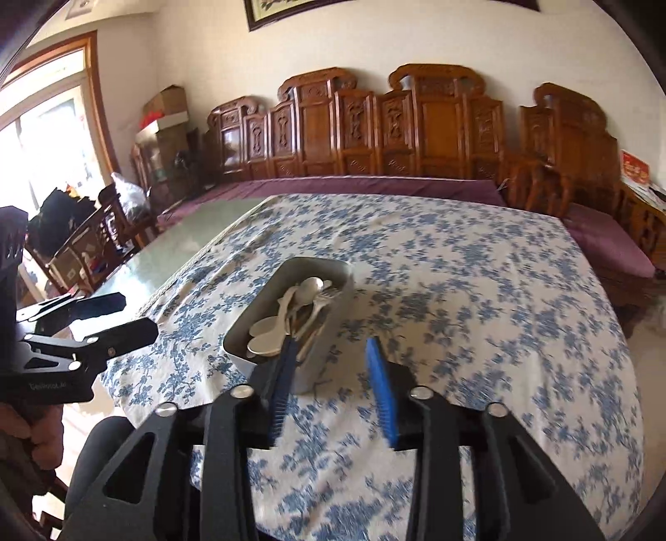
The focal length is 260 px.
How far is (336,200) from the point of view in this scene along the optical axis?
2.493 feet

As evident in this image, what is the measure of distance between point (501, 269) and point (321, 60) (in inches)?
60.10

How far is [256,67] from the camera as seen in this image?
1.246 metres

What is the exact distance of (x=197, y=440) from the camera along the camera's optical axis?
0.064m

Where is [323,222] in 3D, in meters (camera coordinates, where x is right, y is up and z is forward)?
(-0.020, 0.153, 0.654)

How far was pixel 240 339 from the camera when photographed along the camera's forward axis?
1.106 feet

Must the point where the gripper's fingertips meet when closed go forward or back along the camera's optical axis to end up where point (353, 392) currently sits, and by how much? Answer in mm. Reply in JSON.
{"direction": "forward", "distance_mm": 156}

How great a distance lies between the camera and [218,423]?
0.063 meters

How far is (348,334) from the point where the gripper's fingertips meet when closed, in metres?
0.234

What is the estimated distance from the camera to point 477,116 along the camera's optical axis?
3.124ft

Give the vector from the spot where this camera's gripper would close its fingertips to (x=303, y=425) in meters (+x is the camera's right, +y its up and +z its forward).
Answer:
(-0.033, -0.129, 0.130)

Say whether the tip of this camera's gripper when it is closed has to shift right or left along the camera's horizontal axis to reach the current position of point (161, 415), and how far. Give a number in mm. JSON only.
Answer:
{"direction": "left", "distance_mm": 57}

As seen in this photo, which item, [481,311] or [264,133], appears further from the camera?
[264,133]

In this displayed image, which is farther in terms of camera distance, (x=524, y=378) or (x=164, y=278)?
(x=164, y=278)

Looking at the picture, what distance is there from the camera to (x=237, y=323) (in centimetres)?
33.1

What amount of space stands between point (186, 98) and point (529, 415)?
2.664 metres

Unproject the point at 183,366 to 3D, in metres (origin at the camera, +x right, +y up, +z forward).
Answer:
(-0.234, -0.135, 0.342)

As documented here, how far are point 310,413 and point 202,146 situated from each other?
220.1 centimetres

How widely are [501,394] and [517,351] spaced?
7.6 cm

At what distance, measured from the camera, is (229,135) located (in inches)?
62.73

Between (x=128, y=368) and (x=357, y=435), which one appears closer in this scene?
(x=357, y=435)

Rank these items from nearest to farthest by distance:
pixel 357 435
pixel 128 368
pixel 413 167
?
pixel 357 435, pixel 128 368, pixel 413 167

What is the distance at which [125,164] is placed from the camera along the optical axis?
1.471 metres

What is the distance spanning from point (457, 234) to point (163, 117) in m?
2.140

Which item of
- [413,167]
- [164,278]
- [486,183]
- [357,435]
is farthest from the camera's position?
[413,167]

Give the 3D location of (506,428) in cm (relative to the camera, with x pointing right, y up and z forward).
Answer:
(5.5, -4.6, 5.6)

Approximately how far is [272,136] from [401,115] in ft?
2.778
